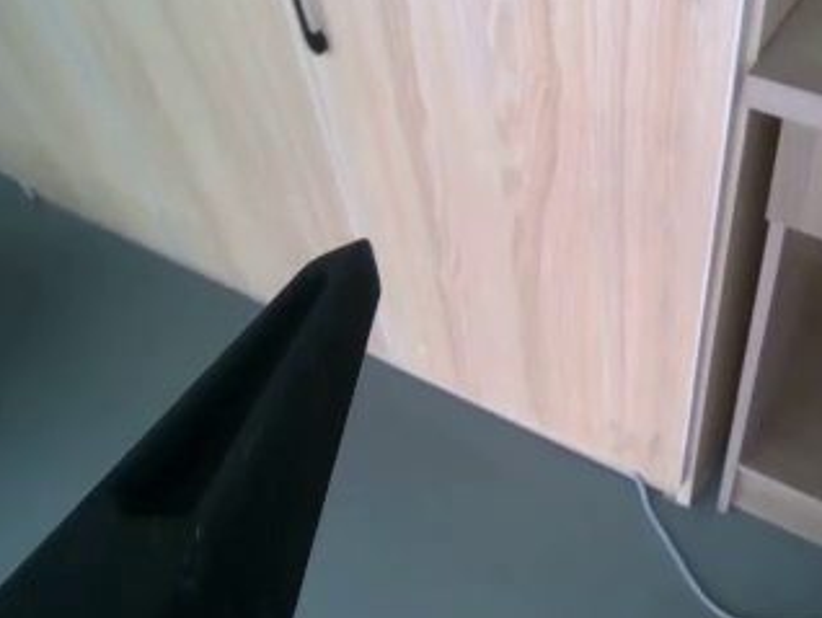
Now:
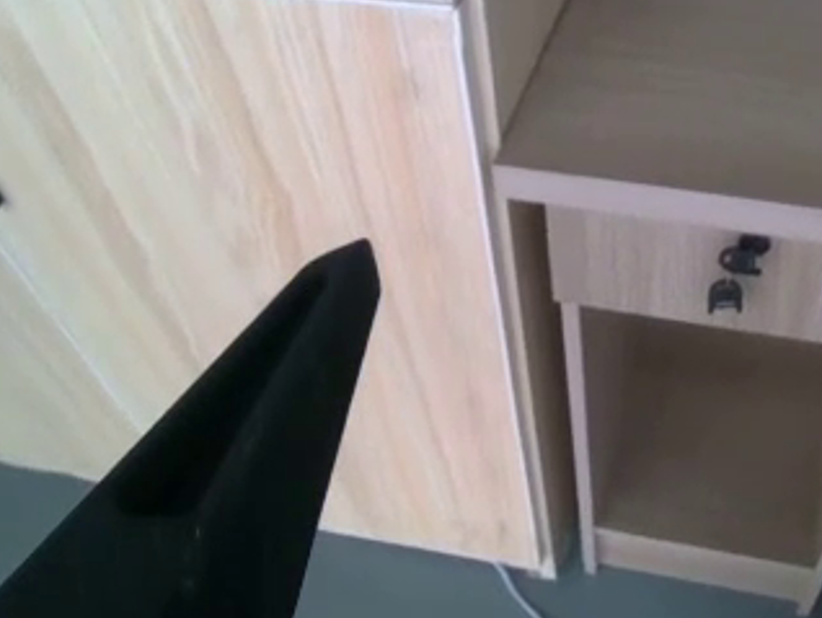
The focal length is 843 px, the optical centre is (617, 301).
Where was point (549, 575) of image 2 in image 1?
[683, 501]
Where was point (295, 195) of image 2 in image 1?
[567, 79]
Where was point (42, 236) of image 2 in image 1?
[348, 85]
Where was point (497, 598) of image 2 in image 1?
[632, 512]
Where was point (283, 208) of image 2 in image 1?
[552, 90]
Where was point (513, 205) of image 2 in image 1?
[753, 116]
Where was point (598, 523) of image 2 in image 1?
[742, 460]
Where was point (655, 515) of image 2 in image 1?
[797, 468]
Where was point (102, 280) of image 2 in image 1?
[382, 132]
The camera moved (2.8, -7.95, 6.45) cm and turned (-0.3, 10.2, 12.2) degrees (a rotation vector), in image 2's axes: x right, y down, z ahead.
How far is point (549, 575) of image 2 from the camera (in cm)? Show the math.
In image 1: (683, 501)
Lens distortion: small
Corrected for the turn = (683, 501) rotated by (0.3, -10.2, -12.2) degrees = (574, 493)
Shift in y = 493 - 575 = -82 px
Pixels from centre = 493 - 301 = 192 px
Depth = (focal length * move down - pixels from centre * move ahead) / shift = (843 * (-7.95) - 192 * 6.45) / (-82) = (-6701.85 - 1238.4) / (-82) = -7940.25 / (-82) = 96.8 cm
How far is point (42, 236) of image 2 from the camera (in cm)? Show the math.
In image 1: (348, 85)
Lens distortion: small
Corrected for the turn = (348, 85) rotated by (0.3, -10.2, -12.2) degrees = (126, 146)
Shift in y = 146 - 236 = -90 px
Pixels from centre = 146 - 301 = -155 px
Depth = (focal length * move down - pixels from centre * move ahead) / shift = (843 * (-7.95) - (-155) * 6.45) / (-90) = (-6701.85 - (-999.75)) / (-90) = -5702.1 / (-90) = 63.4 cm
